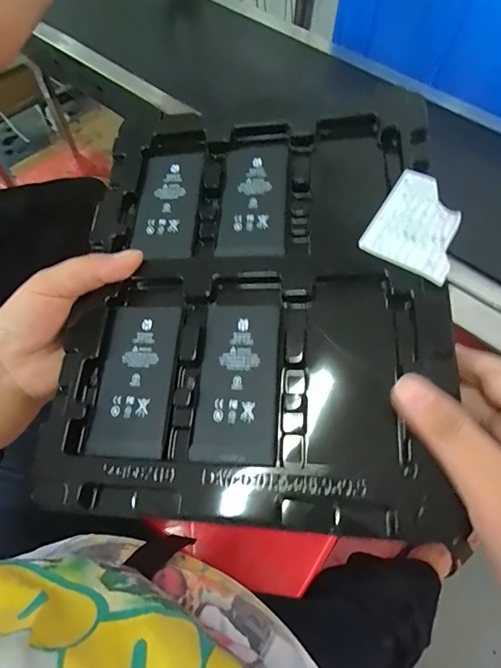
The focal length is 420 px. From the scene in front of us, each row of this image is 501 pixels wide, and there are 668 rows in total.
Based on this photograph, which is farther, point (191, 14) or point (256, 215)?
point (191, 14)

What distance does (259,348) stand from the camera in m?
0.232

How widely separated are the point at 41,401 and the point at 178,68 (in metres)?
0.712

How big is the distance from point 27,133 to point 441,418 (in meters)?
2.055

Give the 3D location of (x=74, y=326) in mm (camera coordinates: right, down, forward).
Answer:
(-107, -5, 255)

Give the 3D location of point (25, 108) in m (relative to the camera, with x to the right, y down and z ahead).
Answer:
(-0.943, -0.943, 1.753)

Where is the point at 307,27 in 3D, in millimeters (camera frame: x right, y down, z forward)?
(123, -660, 903)

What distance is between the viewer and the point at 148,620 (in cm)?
22.4

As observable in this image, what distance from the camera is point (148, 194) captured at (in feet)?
0.957

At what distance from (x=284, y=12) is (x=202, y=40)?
22.8 centimetres

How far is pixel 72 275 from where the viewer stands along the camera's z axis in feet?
0.804

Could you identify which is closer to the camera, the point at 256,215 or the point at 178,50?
the point at 256,215

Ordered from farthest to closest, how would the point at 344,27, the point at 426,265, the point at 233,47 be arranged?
the point at 233,47
the point at 344,27
the point at 426,265

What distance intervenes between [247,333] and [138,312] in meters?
0.069

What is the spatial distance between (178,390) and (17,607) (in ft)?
0.436

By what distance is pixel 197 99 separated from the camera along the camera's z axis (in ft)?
2.686

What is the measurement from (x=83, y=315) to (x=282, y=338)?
12.4cm

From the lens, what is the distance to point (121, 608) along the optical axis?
23.2 centimetres

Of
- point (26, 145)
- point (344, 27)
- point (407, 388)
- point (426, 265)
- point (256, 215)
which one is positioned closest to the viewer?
point (407, 388)

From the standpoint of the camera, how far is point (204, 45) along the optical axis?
759 mm

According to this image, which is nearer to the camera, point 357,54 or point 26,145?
point 357,54

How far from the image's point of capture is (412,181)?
24.9cm

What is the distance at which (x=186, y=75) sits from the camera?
2.523 feet
